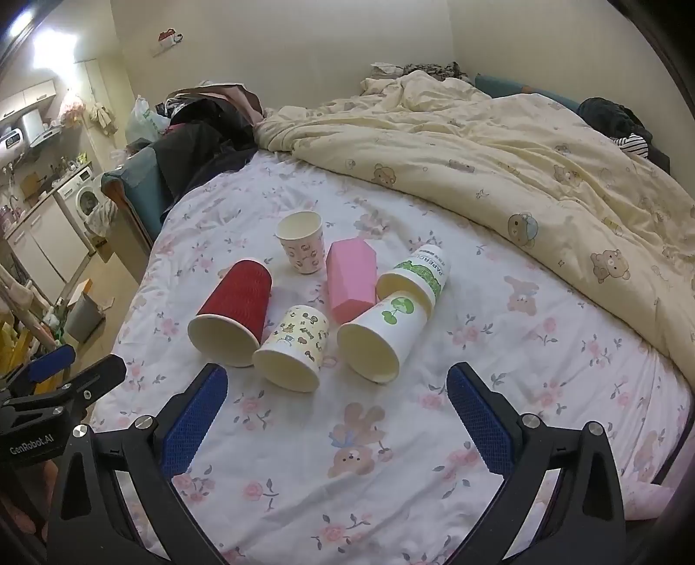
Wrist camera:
Q1. how far the point at 501,285 from the cream duvet at 500,144
Measure in millimetres.
A1. Somewhere around 441 millimetres.

Q2. Which one is more in the foreground, the point at 249,430 or the cream duvet at 500,144?
A2. The point at 249,430, by the look of it.

Q3. Where along the depth axis is the point at 501,285, counting from the camera? Measure in millimetres.
A3. Its depth is about 300 millimetres.

